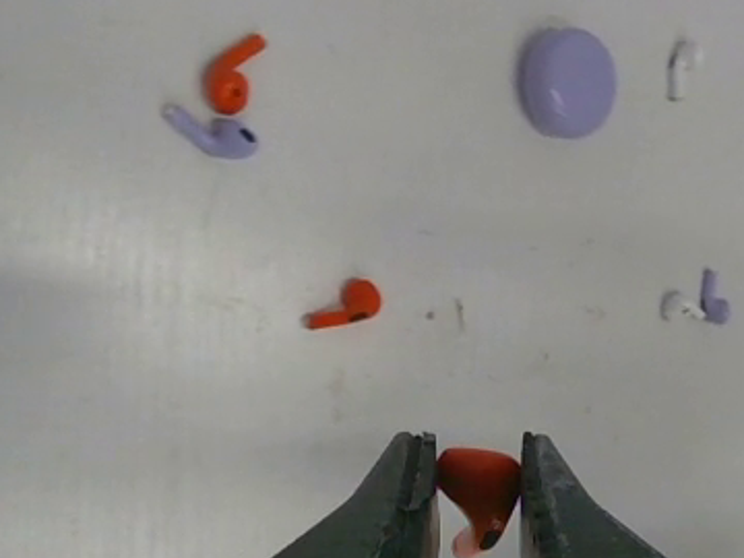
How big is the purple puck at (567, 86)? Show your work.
Physical size ≈ 4.7 cm
Edges: (567, 29), (567, 137)
Size in the image = 137 − 29 = 108 px
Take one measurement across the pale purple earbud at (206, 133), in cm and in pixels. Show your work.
Physical size ≈ 3.1 cm
Edges: (169, 125), (256, 145)
Size in the image = √((256 − 169)² + (145 − 125)²) = 89 px
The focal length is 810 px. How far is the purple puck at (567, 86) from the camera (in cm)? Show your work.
Distance from the camera = focal length × physical size / size in the image = 810 × 4.7 / 108 = 35.2 cm
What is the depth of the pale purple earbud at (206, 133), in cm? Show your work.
Distance from the camera = focal length × physical size / size in the image = 810 × 3.1 / 89 = 28.2 cm
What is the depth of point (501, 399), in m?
0.393
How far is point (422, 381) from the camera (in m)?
0.364
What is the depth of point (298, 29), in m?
0.308
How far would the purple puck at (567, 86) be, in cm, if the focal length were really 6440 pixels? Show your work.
Distance from the camera = focal length × physical size / size in the image = 6440 × 4.7 / 108 = 280.3 cm
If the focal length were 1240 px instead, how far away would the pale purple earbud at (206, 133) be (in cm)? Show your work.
Distance from the camera = focal length × physical size / size in the image = 1240 × 3.1 / 89 = 43.2 cm
